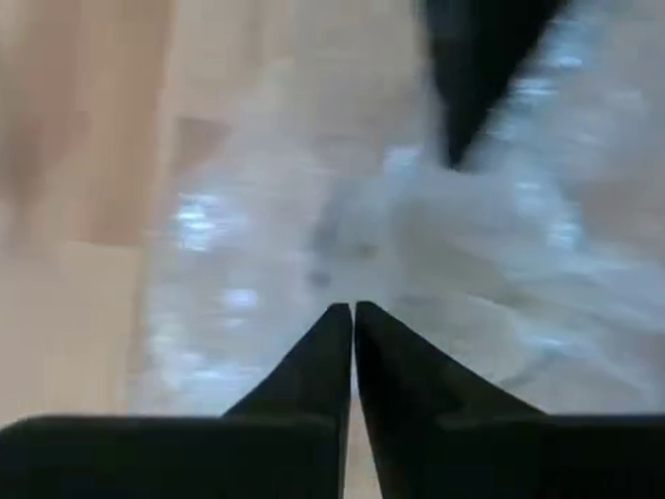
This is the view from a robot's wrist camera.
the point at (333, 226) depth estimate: 0.243 meters.
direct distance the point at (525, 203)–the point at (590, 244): 0.044 meters.
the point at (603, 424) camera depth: 0.036 meters.
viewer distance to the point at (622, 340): 0.258 meters.
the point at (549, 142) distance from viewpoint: 0.247 meters.
